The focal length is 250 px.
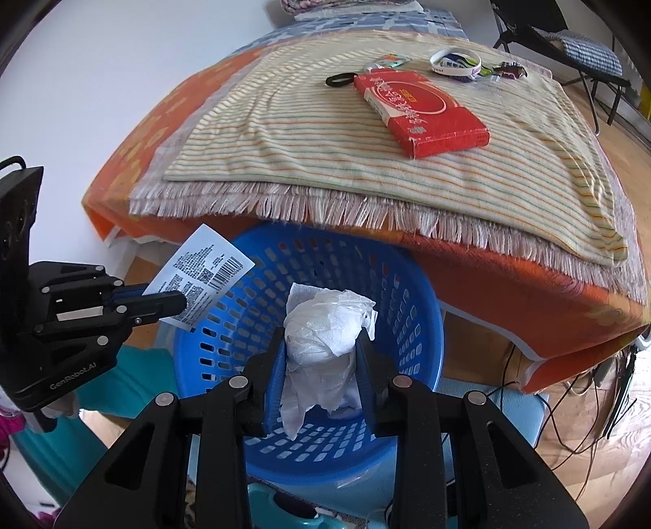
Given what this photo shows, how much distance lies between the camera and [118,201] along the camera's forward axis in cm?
32.7

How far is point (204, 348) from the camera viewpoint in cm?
25.5

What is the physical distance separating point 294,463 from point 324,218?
203 mm

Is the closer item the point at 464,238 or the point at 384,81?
the point at 464,238

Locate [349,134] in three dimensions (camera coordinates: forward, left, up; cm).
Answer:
(19.9, -2.6, 12.1)

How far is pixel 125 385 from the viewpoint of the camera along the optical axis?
0.311 meters

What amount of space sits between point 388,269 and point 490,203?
12.0 centimetres

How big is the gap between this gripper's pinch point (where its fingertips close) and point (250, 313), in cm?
22.4

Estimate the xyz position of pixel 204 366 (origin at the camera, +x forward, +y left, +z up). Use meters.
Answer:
(0.241, 0.127, -0.106)

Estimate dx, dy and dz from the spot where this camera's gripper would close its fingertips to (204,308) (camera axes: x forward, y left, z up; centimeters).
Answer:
(4.6, 9.0, 0.7)

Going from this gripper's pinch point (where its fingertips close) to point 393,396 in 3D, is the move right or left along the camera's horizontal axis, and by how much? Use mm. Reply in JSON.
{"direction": "right", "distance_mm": 23}

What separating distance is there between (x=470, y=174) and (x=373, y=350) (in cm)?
15.3

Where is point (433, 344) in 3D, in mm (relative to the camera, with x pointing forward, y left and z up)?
(166, -83, -55)

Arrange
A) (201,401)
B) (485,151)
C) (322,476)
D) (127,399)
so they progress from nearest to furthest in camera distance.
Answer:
(201,401)
(322,476)
(485,151)
(127,399)

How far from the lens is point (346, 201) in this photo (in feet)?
0.573

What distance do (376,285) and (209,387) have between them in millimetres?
225

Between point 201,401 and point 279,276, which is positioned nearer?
point 201,401

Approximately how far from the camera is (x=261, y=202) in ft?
0.634

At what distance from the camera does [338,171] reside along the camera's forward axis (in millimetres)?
182

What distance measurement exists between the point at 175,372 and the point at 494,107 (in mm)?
437

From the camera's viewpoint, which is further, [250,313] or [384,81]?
[250,313]

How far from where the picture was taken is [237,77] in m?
0.371

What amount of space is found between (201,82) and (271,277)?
2.141ft

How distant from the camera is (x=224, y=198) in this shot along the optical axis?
205mm

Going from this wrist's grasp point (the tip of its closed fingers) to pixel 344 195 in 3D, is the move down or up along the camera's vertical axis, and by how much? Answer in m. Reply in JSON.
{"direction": "up", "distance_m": 0.091}

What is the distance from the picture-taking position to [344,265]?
0.985 ft

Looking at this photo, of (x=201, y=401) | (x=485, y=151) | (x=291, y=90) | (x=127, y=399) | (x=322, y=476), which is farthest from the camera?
(x=127, y=399)
